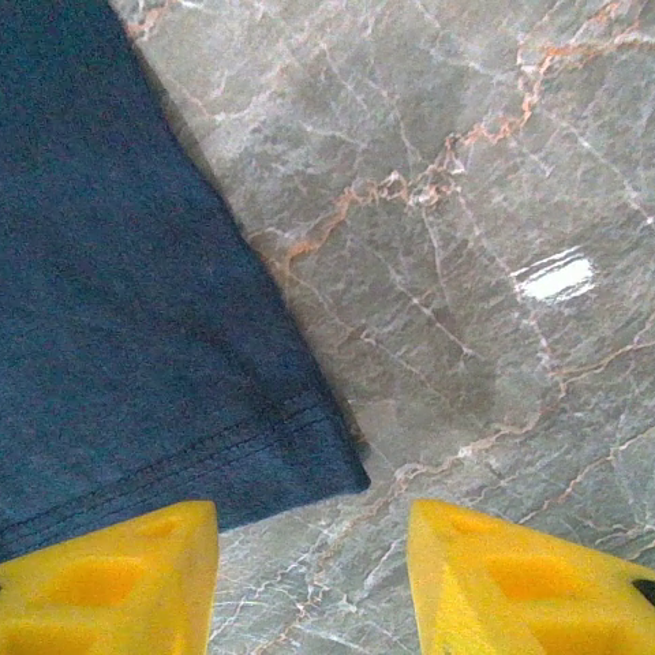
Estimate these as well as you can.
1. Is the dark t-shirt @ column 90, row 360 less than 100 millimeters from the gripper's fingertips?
Yep.
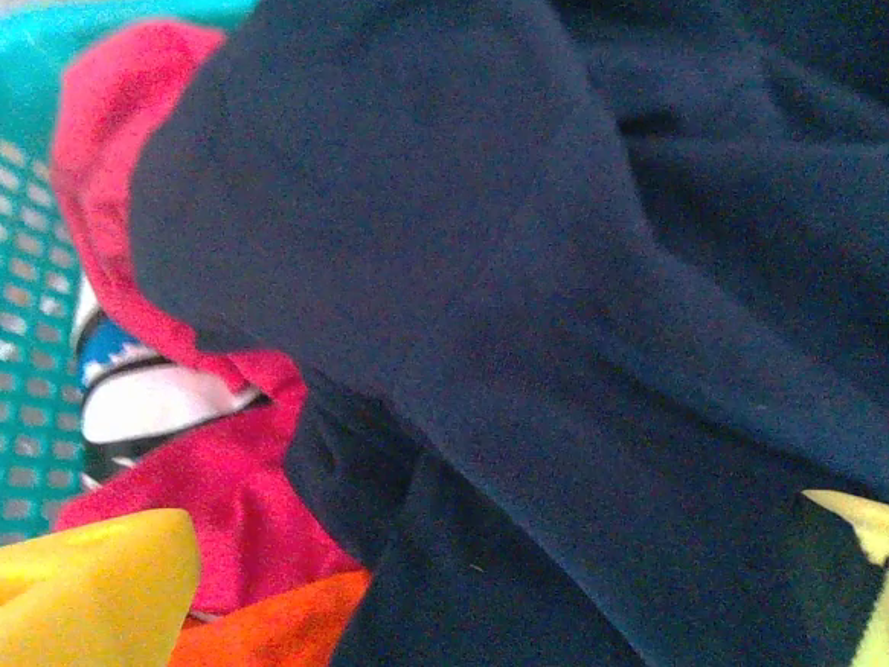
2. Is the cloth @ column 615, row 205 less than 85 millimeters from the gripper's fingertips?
Yep.
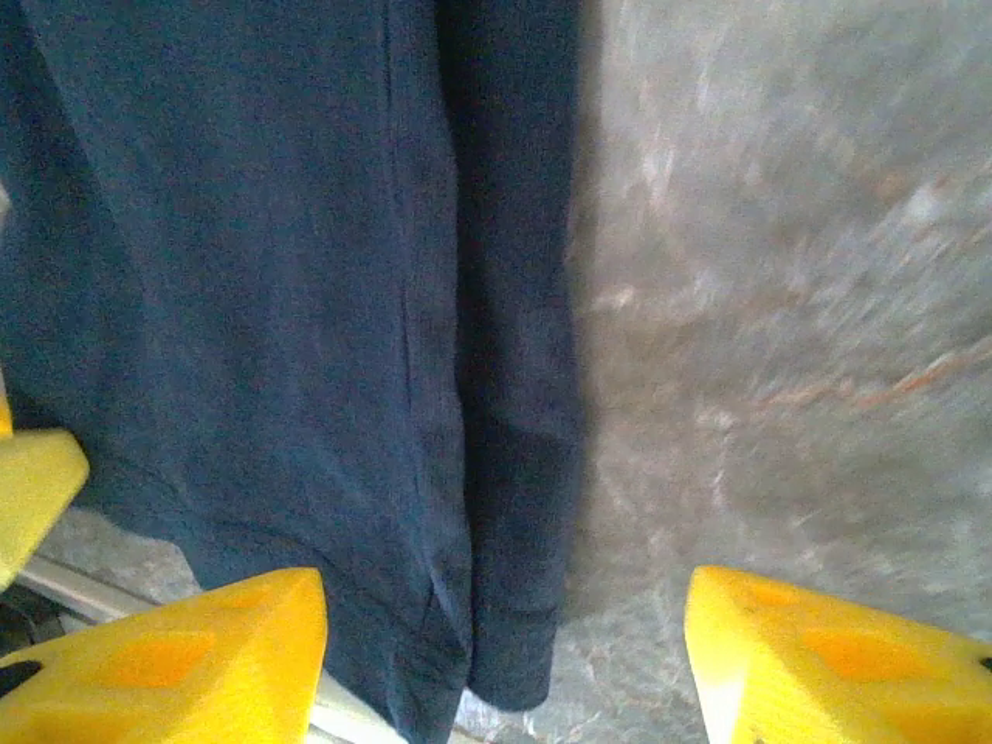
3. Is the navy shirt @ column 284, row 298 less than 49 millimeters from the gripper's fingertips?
Nope.
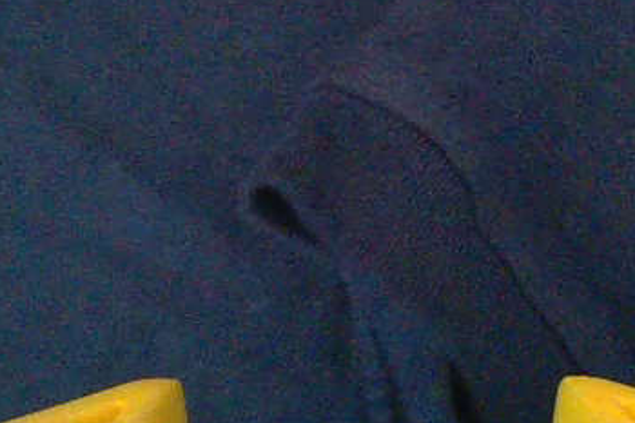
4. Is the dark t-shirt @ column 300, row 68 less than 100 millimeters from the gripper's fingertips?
Yep.
